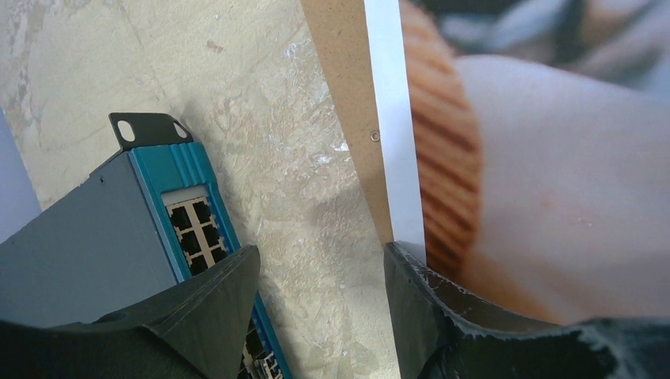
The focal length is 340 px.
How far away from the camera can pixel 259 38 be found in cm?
16.7

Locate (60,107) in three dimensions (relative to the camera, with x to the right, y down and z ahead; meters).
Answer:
(-0.227, -0.069, 0.272)

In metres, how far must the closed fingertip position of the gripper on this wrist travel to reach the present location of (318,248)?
0.028

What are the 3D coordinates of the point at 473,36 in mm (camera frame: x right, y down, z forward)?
(46, -54, 116)

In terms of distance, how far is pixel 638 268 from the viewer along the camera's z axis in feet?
0.353

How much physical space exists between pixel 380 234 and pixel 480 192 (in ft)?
0.158

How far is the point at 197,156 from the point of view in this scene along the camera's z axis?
195mm

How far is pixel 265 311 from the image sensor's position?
0.203 metres

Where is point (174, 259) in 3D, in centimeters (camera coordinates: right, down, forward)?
(-8.2, 3.3, 16.6)

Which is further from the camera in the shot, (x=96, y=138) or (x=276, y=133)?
(x=96, y=138)

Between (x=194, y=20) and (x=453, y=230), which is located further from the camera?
(x=194, y=20)

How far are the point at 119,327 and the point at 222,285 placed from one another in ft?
0.132

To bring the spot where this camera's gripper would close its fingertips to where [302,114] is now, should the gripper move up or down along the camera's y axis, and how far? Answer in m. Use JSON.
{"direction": "up", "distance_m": 0.063}

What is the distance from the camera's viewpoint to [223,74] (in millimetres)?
183

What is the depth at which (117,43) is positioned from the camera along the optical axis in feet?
0.726

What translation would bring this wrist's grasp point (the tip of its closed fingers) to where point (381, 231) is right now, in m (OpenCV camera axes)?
(0.026, -0.007, 0.005)

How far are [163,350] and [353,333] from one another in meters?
0.126

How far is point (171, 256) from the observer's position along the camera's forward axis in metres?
0.167

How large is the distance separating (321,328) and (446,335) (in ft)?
0.424

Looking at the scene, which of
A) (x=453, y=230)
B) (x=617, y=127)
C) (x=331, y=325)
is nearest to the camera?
(x=617, y=127)

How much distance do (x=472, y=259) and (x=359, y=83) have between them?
85 millimetres

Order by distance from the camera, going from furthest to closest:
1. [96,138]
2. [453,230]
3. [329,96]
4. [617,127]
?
[96,138], [329,96], [453,230], [617,127]

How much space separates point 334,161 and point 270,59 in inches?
2.36

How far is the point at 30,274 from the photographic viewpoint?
10.10 inches

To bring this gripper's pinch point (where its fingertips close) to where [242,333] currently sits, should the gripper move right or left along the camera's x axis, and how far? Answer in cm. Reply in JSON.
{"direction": "left", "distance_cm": 2.6}

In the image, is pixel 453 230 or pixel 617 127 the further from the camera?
pixel 453 230

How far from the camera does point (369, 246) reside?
0.159 meters
